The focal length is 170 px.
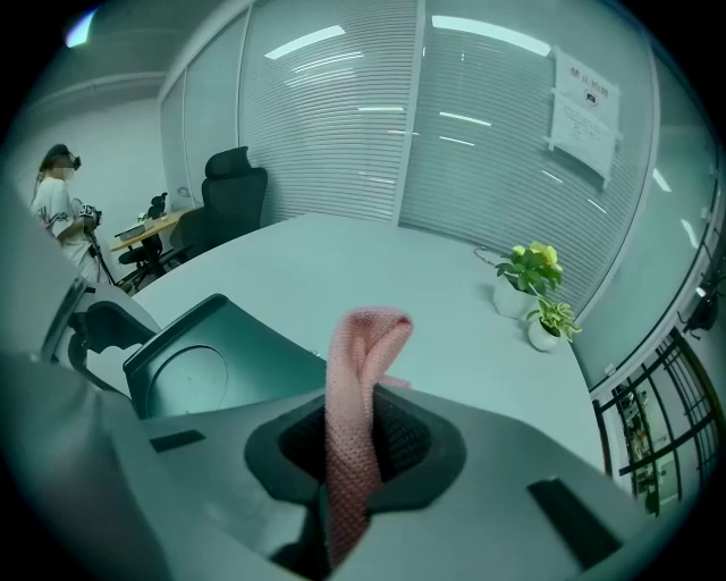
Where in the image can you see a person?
[57,205]

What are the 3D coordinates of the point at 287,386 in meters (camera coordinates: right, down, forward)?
(-0.053, 0.064, 0.107)

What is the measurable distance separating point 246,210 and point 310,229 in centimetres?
58.2

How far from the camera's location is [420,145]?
51.4 centimetres

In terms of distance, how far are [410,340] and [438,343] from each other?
0.043m

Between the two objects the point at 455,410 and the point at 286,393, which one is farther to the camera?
the point at 286,393

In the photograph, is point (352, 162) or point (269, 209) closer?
point (352, 162)

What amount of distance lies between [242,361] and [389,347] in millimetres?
116

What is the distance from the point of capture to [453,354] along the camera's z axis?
8.49 inches

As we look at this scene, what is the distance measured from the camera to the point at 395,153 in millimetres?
562

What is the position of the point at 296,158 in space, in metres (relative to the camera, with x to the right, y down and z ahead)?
(-0.333, -0.694, 0.705)

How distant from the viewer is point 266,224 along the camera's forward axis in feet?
3.322

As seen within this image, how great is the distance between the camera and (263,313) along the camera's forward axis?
0.808 ft

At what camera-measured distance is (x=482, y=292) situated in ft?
1.146

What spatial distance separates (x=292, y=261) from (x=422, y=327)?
0.316 meters

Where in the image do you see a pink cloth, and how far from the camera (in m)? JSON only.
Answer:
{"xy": [356, 420], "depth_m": 0.065}

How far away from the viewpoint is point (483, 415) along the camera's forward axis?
0.053m

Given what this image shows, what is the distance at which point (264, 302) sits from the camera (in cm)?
26.7

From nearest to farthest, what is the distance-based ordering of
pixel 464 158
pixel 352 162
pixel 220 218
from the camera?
pixel 464 158 → pixel 352 162 → pixel 220 218

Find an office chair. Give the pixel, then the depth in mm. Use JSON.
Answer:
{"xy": [233, 183], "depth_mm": 750}
